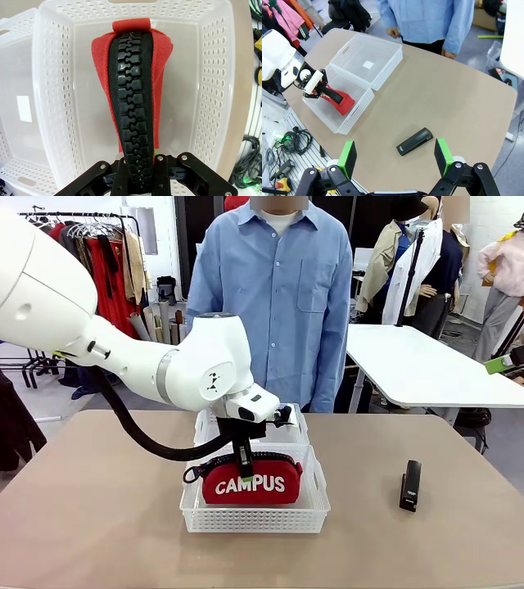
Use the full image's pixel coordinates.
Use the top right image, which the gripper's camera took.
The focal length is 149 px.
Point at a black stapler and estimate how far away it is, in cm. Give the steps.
Position in the image: (414, 141)
Edges: (398, 151), (430, 131)
Apparent size = √((430 − 398)² + (151 − 131)²) = 38 px
Real size ≈ 11.5 cm
Distance from the camera = focal length × real size / apparent size = 149 × 11.5 / 38 = 45.1 cm
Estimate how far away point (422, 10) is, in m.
0.54
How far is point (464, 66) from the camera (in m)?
0.55
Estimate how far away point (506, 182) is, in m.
0.94
